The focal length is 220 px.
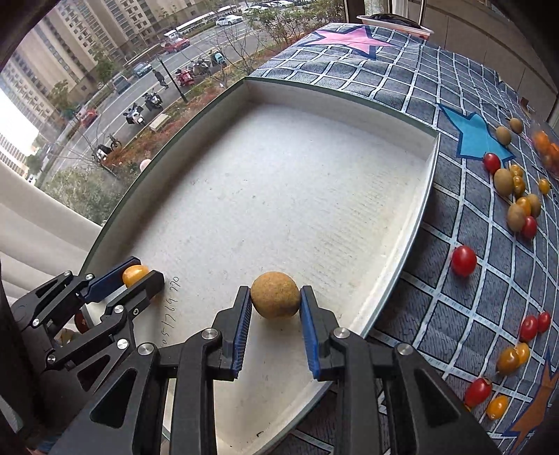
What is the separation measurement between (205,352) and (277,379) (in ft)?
0.238

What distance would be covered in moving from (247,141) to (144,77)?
143.97 inches

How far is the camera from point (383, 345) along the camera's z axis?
113mm

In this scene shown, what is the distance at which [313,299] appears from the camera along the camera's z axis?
4.13 inches

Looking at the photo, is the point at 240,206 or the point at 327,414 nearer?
the point at 327,414

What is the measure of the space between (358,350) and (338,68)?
12.86 inches

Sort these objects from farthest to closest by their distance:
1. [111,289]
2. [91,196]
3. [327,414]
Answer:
[91,196], [111,289], [327,414]

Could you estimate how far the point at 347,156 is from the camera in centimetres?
16.3

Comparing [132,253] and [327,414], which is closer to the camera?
[327,414]

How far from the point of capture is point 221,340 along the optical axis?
0.076 metres

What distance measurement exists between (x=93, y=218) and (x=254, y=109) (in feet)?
7.020

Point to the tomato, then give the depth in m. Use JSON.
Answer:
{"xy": [135, 275], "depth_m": 0.138}

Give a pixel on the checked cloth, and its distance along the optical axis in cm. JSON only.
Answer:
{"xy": [454, 280], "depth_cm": 11.3}

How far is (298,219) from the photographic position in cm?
15.1

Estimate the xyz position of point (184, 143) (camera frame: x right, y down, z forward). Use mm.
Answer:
(-89, -95, 186)

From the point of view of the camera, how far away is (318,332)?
0.260 feet

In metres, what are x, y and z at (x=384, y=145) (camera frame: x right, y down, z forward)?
(0.098, -0.083, 0.161)

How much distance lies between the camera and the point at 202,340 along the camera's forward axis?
0.239 feet

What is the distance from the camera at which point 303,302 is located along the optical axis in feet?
0.353

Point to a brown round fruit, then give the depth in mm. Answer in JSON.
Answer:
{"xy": [275, 294], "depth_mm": 109}
